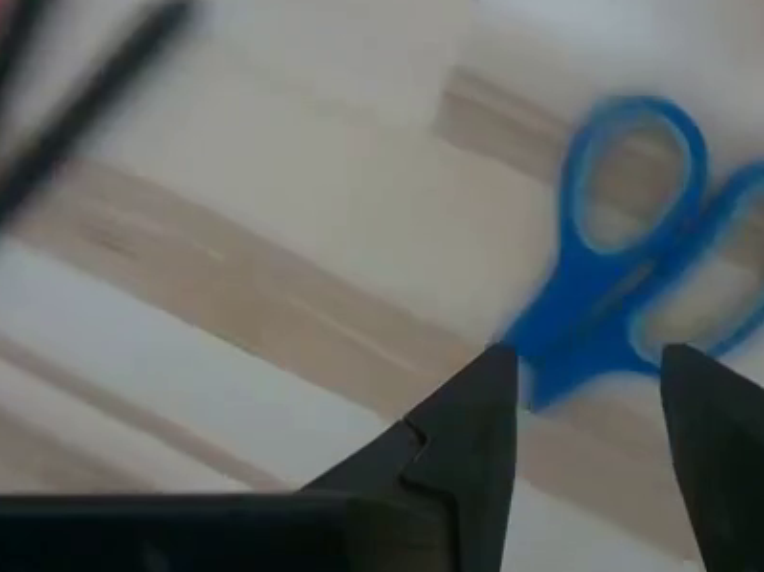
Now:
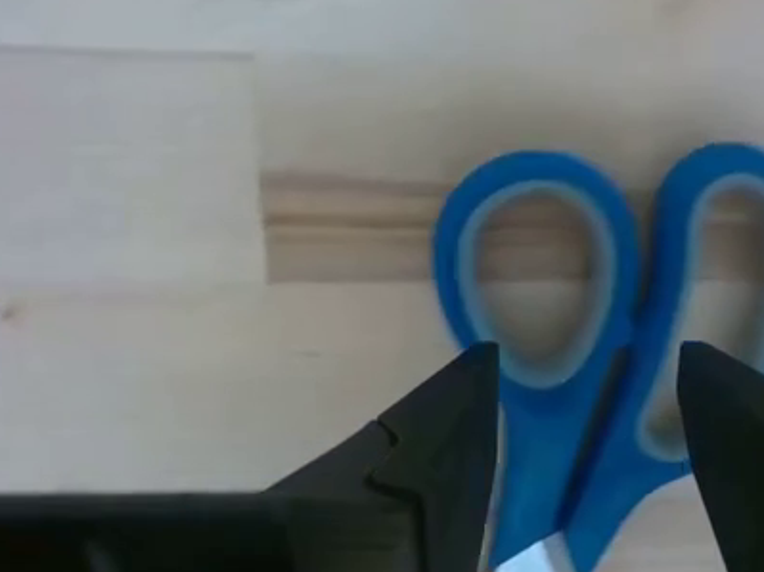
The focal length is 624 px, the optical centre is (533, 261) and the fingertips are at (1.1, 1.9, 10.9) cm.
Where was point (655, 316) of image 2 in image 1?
[681, 257]
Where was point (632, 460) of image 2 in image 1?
[618, 346]
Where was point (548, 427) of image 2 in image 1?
[578, 280]
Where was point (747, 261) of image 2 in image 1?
[760, 258]
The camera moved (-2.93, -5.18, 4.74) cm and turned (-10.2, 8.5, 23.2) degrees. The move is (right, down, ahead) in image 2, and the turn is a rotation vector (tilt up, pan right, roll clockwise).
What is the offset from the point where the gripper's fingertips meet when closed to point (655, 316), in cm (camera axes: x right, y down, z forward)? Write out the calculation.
In image 1: (681, 257)
Lens distortion: small
Without the rotation = (681, 257) rotated by (10.2, -8.5, -23.2) degrees = (555, 109)
Shift in y = 109 - 316 = -207 px
Pixels from centre = 109 - 261 = -152 px
Depth = (focal length * move down - pixels from centre * move ahead) / shift = (624 * (-5.18) - (-152) * 4.74) / (-207) = (-3232.32 - (-720.48)) / (-207) = -2511.84 / (-207) = 12.1 cm
Right of the camera = (x - centre x) * depth / focal length = (655 - 533) * 12.1 / 624 = 2.4 cm
Down from the camera = (y - centre y) * depth / focal length = (316 - 261) * 12.1 / 624 = 1.1 cm
Offset = (right, down, depth) - fingertips = (2.4, 1.1, 12.1) - (1.1, 1.9, 10.9) = (1.3, -0.8, 1.2) cm
Between the fingers? maybe
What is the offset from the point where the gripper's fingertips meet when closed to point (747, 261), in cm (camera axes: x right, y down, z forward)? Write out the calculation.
In image 1: (760, 258)
Lens distortion: small
Without the rotation = (760, 258) rotated by (10.2, -8.5, -23.2) degrees = (626, 80)
Shift in y = 80 - 261 = -181 px
Pixels from centre = 80 - 261 = -181 px
Depth = (focal length * move down - pixels from centre * move ahead) / shift = (624 * (-5.18) - (-181) * 4.74) / (-181) = (-3232.32 - (-857.94)) / (-181) = -2374.38 / (-181) = 13.1 cm
Right of the camera = (x - centre x) * depth / focal length = (747 - 533) * 13.1 / 624 = 4.5 cm
Down from the camera = (y - centre y) * depth / focal length = (261 - 261) * 13.1 / 624 = 0.0 cm
Offset = (right, down, depth) - fingertips = (4.5, 0.0, 13.1) - (1.1, 1.9, 10.9) = (3.4, -1.9, 2.2) cm
Between the fingers? no
